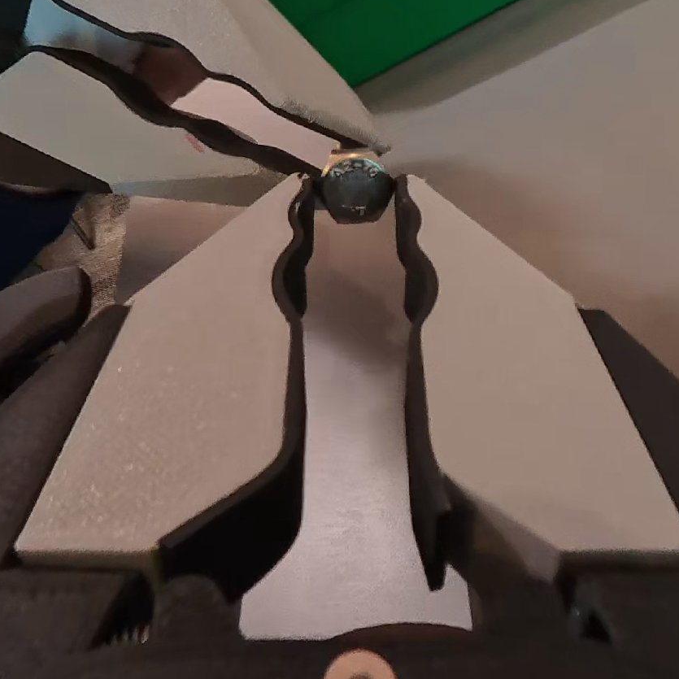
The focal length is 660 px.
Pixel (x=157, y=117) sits 15 centimetres from the camera.
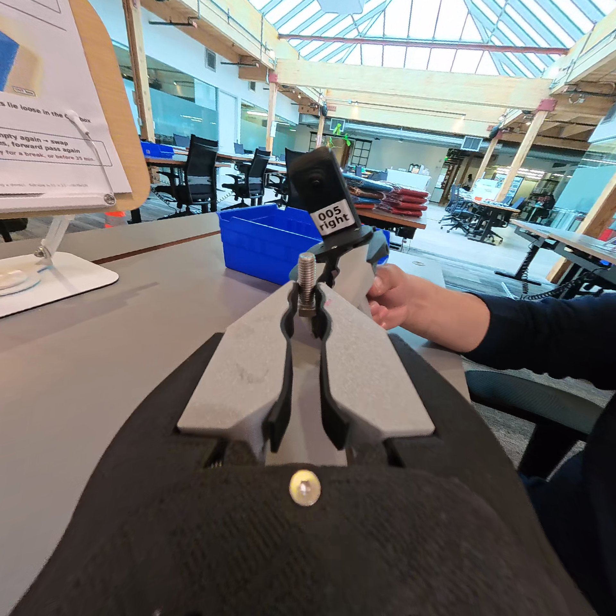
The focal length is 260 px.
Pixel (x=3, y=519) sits 15 centimetres from the camera.
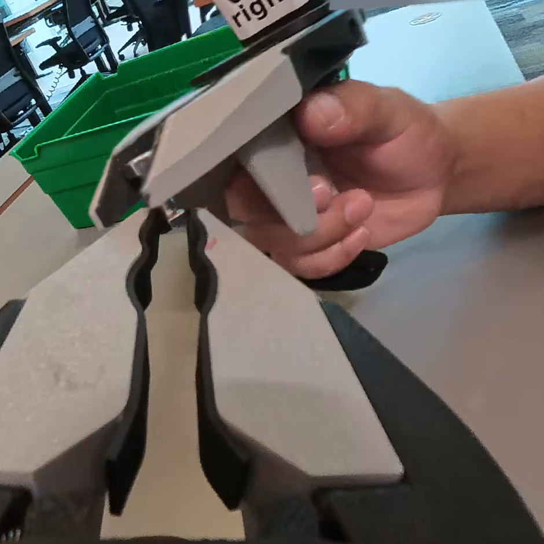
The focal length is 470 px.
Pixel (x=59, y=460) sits 6 centimetres from the camera.
